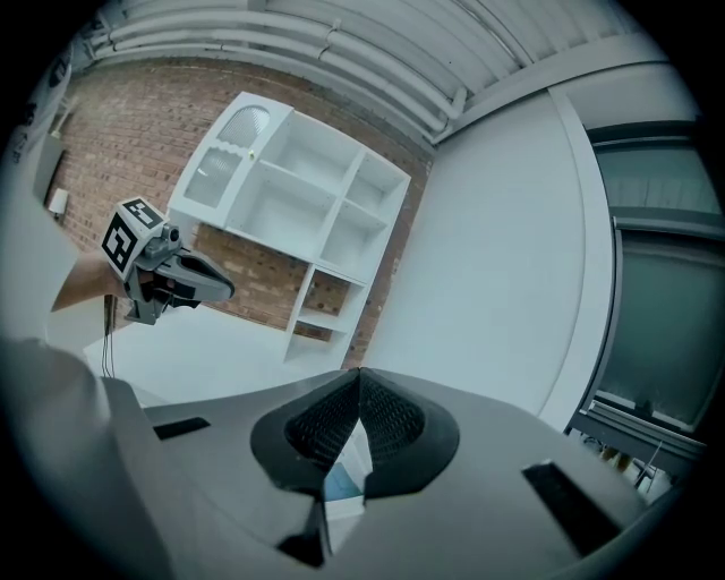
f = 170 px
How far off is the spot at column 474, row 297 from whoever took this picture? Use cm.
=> 65.7
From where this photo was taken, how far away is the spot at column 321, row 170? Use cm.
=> 87.7
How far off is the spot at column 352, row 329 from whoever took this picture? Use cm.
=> 84.9
